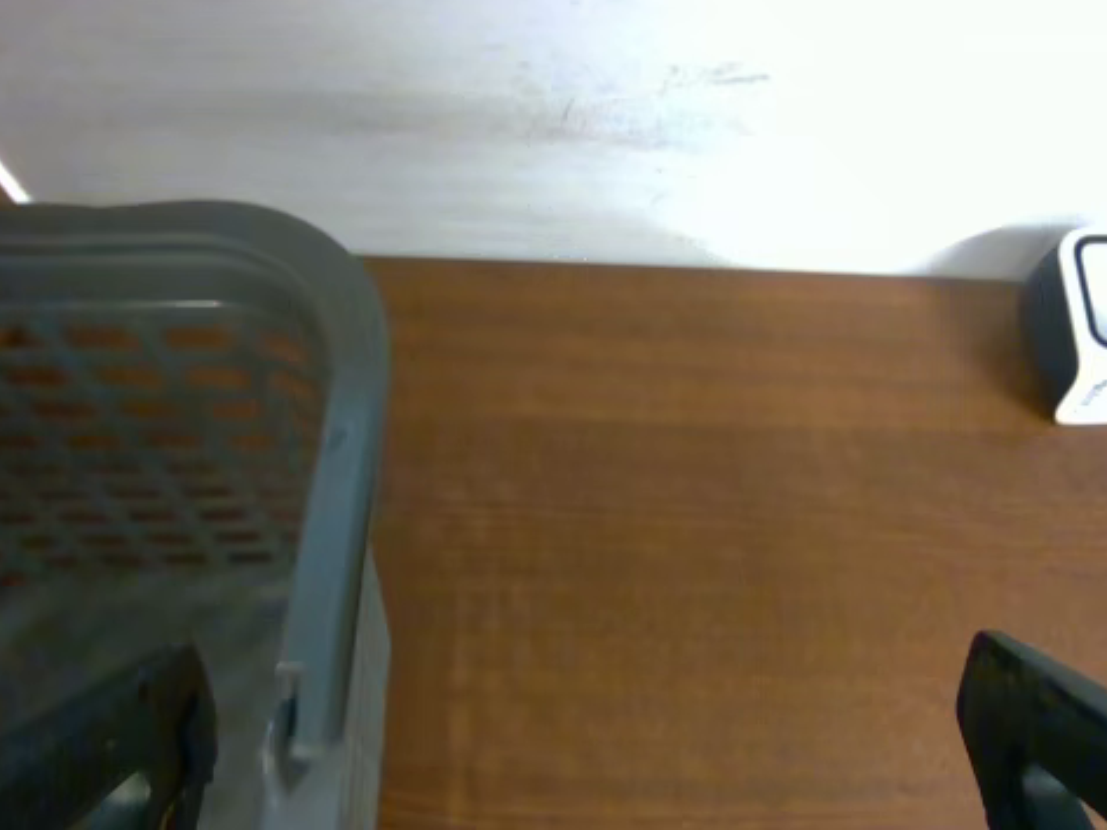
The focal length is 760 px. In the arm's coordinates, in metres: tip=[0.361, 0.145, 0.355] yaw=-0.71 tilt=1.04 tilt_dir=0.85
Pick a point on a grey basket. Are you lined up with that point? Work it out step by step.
Grey basket: pixel (111, 362)
Going straight down, the gripper lands: below the image
Offset right in the image ≈ -0.179 m
Offset up in the image ≈ 0.147 m
Image right, in the arm's axes = (cos(yaw), sin(yaw)) = (cos(-0.71), sin(-0.71)) = (0.758, -0.652)
Image up, in the arm's axes = (-sin(yaw), cos(yaw)) = (0.652, 0.758)
Move = offset right · image right + offset up · image up = -0.179 · (0.758, -0.652) + 0.147 · (0.652, 0.758) = (-0.040, 0.228) m
Target = tip + move = (0.361, 0.145) + (-0.040, 0.228) = (0.321, 0.373) m
Distance to move = √((-0.040)² + 0.228²) = 0.231 m
Lined up (within 0.02 m)? 0.231 ≥ 0.02, so no
